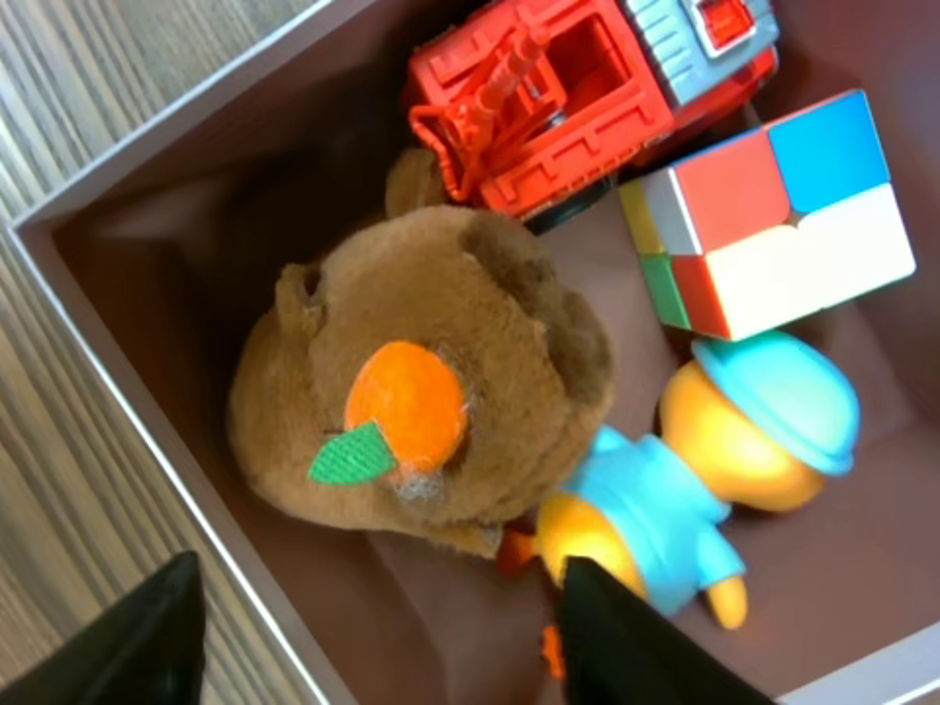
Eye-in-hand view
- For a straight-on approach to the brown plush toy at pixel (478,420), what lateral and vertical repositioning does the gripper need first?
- Right by 1.7 centimeters and up by 0.9 centimeters.
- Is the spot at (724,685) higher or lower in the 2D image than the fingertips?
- Lower.
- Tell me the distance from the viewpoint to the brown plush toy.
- About 12.0 centimeters.
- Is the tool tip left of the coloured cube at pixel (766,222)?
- Yes.
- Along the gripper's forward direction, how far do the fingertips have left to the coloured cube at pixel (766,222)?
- About 8.9 centimeters.
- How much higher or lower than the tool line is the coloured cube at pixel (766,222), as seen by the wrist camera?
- Up by 3.4 centimeters.
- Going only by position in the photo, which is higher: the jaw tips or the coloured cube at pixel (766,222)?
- The coloured cube at pixel (766,222).
